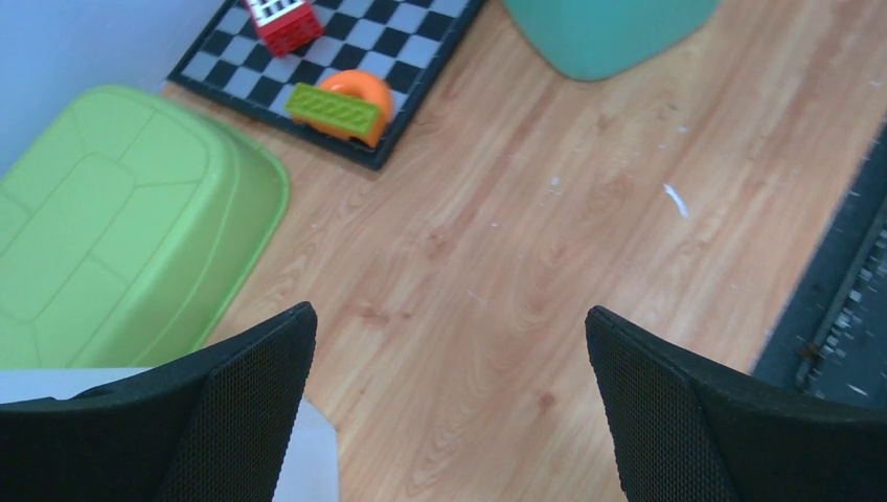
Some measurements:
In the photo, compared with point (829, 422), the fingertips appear higher.
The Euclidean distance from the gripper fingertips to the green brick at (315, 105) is 0.366 meters.
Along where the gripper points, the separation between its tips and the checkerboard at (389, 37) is 0.416 meters.
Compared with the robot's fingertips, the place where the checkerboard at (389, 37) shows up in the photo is higher.
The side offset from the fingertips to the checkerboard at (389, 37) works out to 0.075 meters left.
